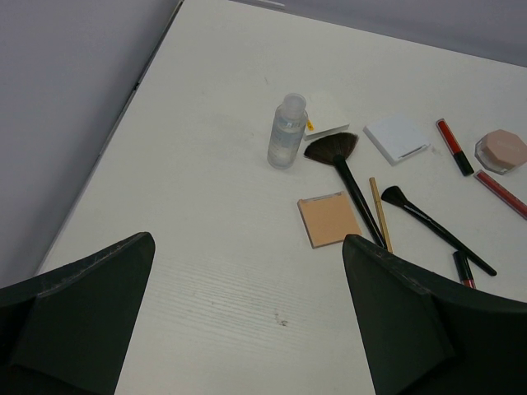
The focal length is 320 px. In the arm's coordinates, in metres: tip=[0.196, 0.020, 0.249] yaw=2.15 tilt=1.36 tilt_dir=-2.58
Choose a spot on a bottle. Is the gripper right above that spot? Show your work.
Bottle: pixel (290, 123)
Spot straight below the gripper: (236, 315)
Error right in the picture ≈ 0.051 m
Error up in the picture ≈ 0.199 m
Picture right, in the arm's axes = (cos(yaw), sin(yaw)) = (cos(2.15), sin(2.15)) = (-0.547, 0.837)
Picture up, in the arm's axes = (-sin(yaw), cos(yaw)) = (-0.837, -0.547)
Move = error right · picture right + error up · picture up = 0.051 · (-0.547, 0.837) + 0.199 · (-0.837, -0.547) = (-0.194, -0.066) m
Goal = tip + move = (0.196, 0.020) + (-0.194, -0.066) = (0.002, -0.046) m
Length of the move = √((-0.194)² + (-0.066)²) = 0.205 m
Lined up (within 0.02 m)? 0.205 ≥ 0.02, so no
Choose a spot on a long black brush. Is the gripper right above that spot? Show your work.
Long black brush: pixel (332, 150)
Spot straight below the gripper: (236, 315)
Error right in the picture ≈ 0.129 m
Error up in the picture ≈ 0.230 m
Picture right, in the arm's axes = (cos(yaw), sin(yaw)) = (cos(2.15), sin(2.15)) = (-0.547, 0.837)
Picture up, in the arm's axes = (-sin(yaw), cos(yaw)) = (-0.837, -0.547)
Move = error right · picture right + error up · picture up = 0.129 · (-0.547, 0.837) + 0.230 · (-0.837, -0.547) = (-0.263, -0.018) m
Goal = tip + move = (0.196, 0.020) + (-0.263, -0.018) = (-0.067, 0.002) m
Length of the move = √((-0.263)² + (-0.018)²) = 0.264 m
Lined up (within 0.02 m)? 0.264 ≥ 0.02, so no
